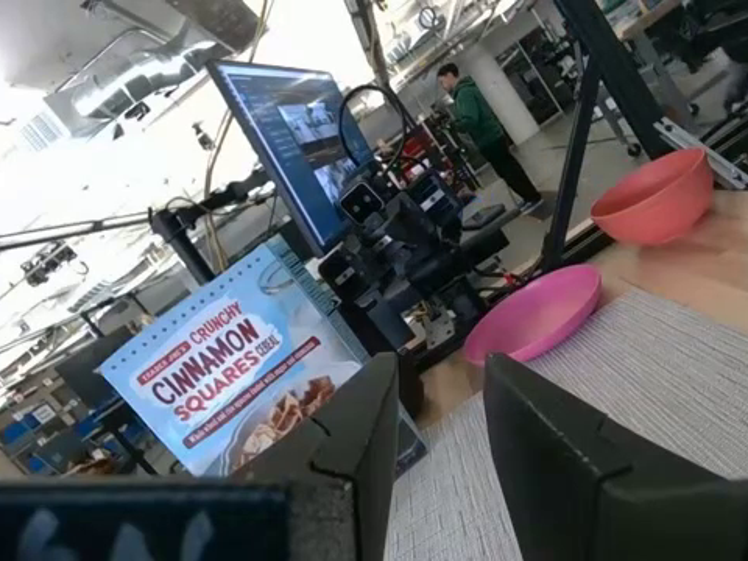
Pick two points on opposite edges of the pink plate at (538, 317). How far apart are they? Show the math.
Actual span ≈ 18.5 cm
Opposite edges: (471, 361), (598, 276)
Span in the image = sqrt((598 - 471)^2 + (361 - 276)^2) = 153 px
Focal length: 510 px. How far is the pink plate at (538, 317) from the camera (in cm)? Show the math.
Depth = focal length * actual span / span in the image = 510 * 18.5 / 153 = 61.7 cm
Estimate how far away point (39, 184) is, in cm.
359.6
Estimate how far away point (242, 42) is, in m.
3.591
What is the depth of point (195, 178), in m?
4.706
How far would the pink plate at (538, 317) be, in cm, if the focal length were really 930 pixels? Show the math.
Depth = focal length * actual span / span in the image = 930 * 18.5 / 153 = 112.5 cm
